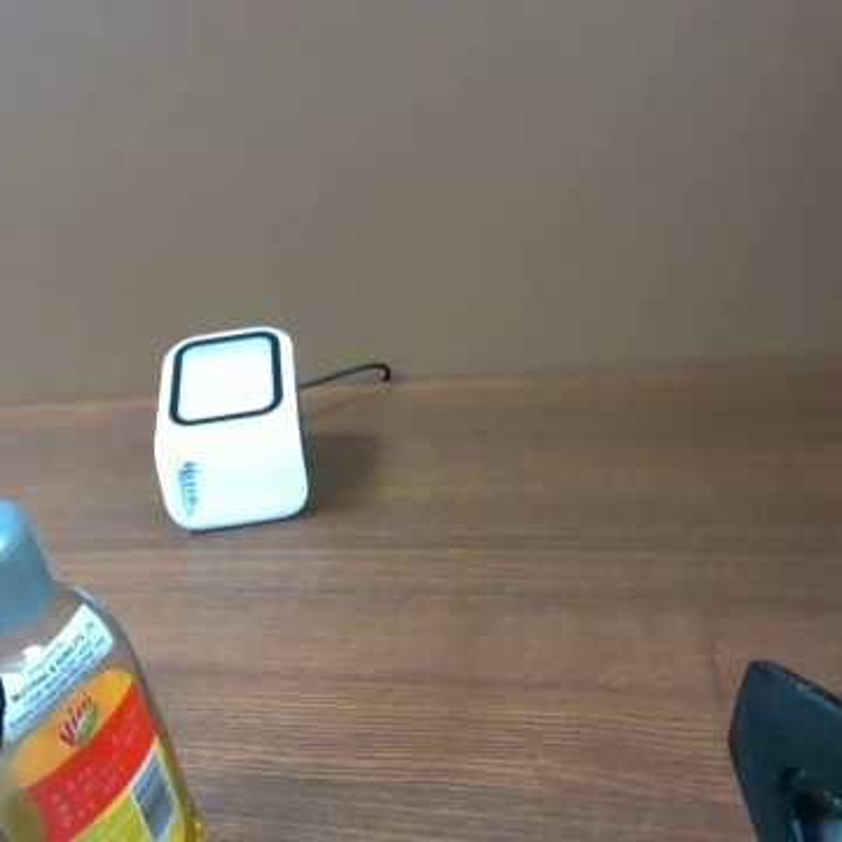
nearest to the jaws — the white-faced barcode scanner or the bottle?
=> The bottle
